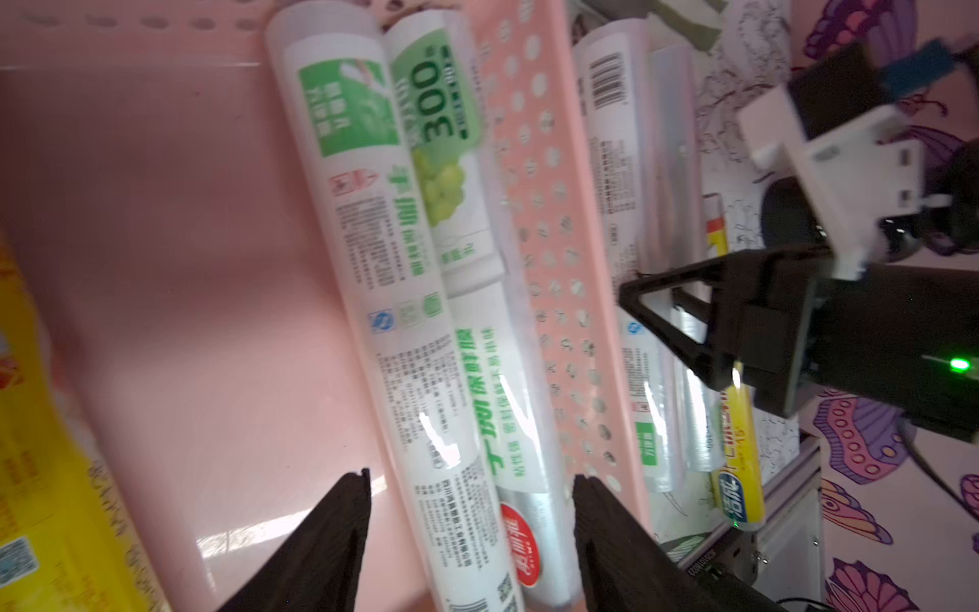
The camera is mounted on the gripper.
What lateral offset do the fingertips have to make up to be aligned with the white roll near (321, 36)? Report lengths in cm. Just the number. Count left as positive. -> +5.8
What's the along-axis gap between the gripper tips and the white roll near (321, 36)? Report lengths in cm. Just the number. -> 9.6
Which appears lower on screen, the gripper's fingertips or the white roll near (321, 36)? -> the gripper's fingertips
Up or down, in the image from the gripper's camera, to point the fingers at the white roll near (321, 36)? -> up
